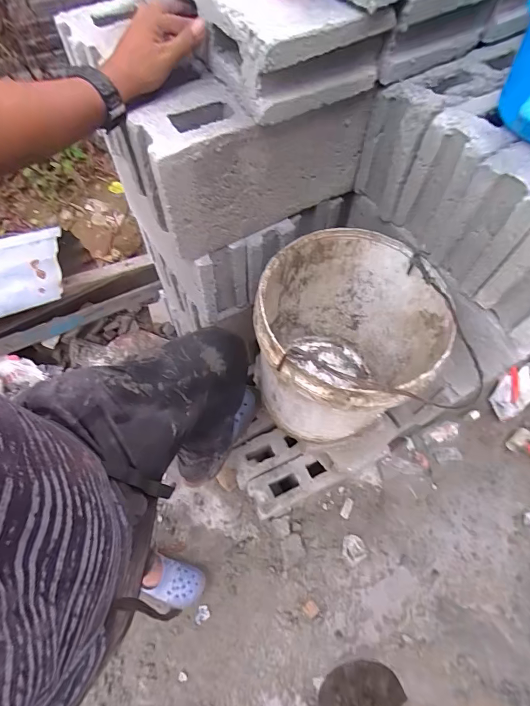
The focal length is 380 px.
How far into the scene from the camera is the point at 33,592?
293mm

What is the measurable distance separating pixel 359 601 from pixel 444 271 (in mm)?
1115

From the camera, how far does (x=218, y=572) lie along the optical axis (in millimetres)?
1240

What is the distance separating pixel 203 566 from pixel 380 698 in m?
0.586

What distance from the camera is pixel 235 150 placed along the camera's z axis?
1.576 feet

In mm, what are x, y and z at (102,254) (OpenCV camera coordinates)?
(-621, -378, 1423)

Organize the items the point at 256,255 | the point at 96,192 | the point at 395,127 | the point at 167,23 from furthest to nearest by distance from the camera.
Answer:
the point at 96,192 > the point at 256,255 > the point at 395,127 > the point at 167,23

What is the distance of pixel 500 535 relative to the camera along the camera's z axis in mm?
1308

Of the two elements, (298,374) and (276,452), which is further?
(276,452)

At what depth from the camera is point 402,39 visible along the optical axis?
1.526 ft

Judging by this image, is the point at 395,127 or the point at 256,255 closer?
the point at 395,127

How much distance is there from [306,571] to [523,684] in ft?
2.189

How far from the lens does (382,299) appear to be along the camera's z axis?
748 mm

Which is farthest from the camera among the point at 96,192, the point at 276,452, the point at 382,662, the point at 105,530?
the point at 96,192

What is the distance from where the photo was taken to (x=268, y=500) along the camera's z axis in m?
0.989

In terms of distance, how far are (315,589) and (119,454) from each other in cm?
100.1

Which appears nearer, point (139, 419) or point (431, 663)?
point (139, 419)

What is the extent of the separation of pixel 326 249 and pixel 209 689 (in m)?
1.258

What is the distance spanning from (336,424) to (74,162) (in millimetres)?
1530

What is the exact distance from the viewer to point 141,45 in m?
0.462

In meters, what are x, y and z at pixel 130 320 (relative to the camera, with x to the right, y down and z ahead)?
(-0.557, -0.134, 1.544)

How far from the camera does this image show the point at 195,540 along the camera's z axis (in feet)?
4.161

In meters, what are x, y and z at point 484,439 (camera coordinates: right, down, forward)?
(0.823, 0.325, 1.445)
